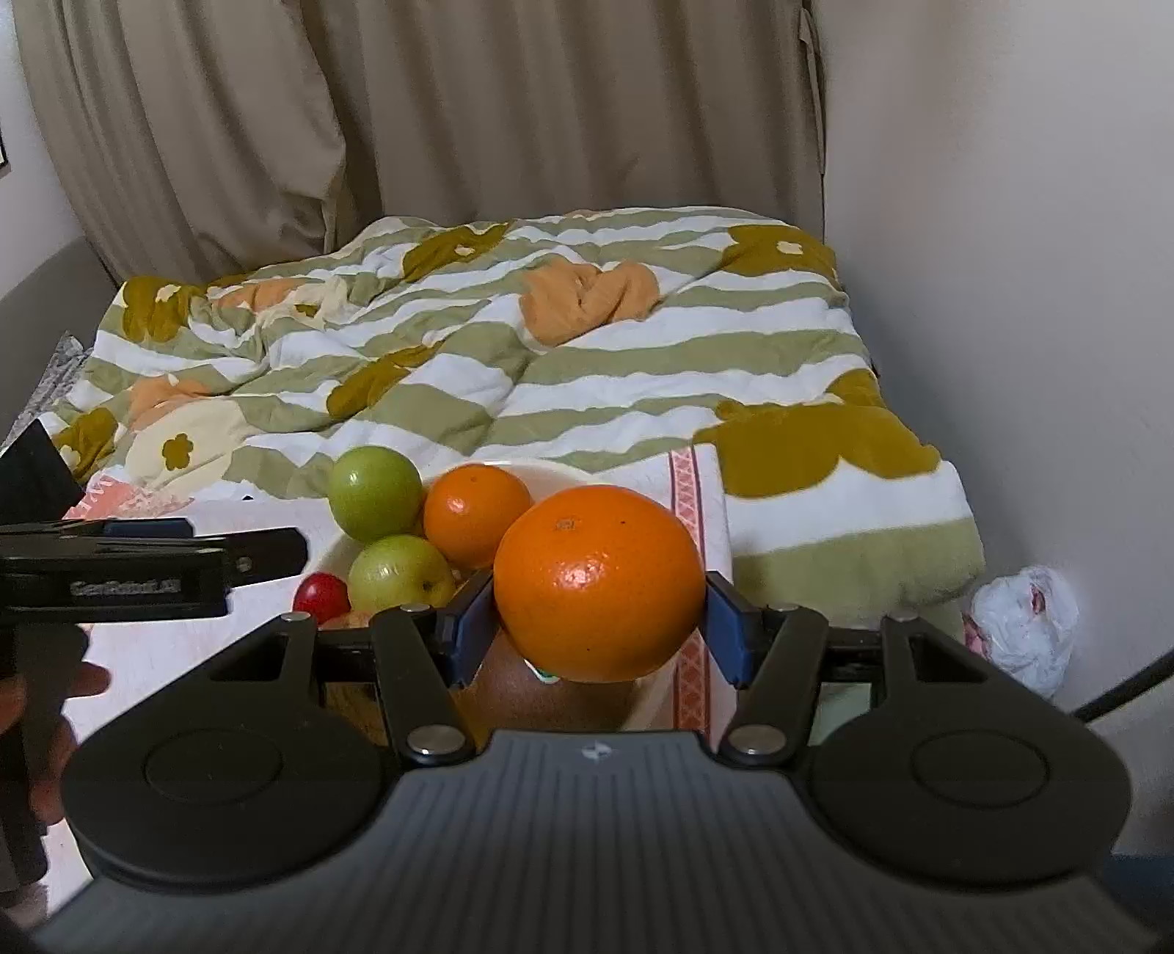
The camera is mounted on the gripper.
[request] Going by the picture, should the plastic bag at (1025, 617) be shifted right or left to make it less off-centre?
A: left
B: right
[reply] A
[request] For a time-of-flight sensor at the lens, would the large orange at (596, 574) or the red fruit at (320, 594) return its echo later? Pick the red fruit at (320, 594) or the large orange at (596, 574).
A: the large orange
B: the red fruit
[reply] B
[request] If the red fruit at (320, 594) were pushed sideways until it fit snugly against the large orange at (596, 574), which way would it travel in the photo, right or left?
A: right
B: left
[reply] A
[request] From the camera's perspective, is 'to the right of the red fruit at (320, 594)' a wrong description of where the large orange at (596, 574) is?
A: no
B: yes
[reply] A
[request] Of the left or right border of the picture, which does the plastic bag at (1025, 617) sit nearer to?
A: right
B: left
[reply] A
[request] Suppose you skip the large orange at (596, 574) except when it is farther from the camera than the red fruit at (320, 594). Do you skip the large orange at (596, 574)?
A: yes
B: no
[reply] A
